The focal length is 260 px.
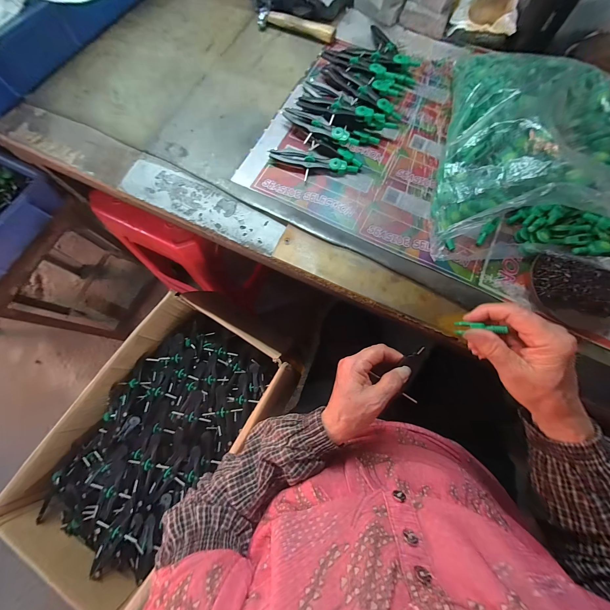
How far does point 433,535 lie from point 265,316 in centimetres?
64.2

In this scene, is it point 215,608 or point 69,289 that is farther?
point 69,289

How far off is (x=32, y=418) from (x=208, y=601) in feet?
4.42

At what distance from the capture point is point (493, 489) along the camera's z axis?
0.37 metres

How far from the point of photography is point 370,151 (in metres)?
0.42

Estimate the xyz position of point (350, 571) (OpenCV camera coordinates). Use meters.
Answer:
(0.033, 0.197, 0.190)

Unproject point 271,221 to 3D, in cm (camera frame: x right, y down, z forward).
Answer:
(-5.0, -12.5, 38.5)

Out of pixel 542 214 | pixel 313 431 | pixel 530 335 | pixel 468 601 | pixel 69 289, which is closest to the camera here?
pixel 468 601

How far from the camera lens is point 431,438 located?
1.262ft

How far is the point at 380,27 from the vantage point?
51.2cm

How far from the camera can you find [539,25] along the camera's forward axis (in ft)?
1.48

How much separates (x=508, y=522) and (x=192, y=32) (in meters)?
0.89

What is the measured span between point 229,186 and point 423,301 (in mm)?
338

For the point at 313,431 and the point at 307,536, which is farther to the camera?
the point at 313,431

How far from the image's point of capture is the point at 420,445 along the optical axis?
0.36 metres

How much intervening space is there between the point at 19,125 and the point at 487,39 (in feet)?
2.83

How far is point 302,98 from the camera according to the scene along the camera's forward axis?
0.42 meters

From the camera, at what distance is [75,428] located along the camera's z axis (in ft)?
1.56

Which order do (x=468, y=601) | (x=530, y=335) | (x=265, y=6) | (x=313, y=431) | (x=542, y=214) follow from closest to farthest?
1. (x=468, y=601)
2. (x=530, y=335)
3. (x=313, y=431)
4. (x=542, y=214)
5. (x=265, y=6)

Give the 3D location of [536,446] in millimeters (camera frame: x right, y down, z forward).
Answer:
(244, 149, 271)

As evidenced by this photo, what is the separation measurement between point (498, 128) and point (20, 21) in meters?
0.75

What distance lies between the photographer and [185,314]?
1.859ft

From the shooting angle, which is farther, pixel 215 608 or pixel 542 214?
pixel 542 214
